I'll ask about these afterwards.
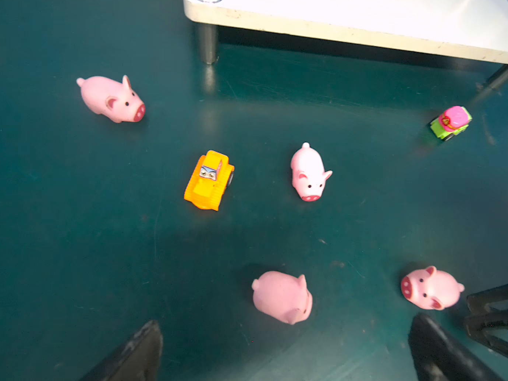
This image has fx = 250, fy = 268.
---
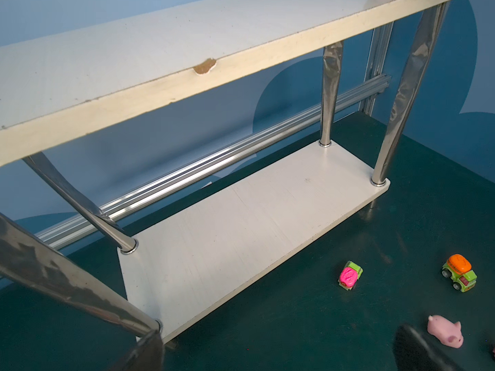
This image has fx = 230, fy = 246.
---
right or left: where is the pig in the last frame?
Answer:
Right
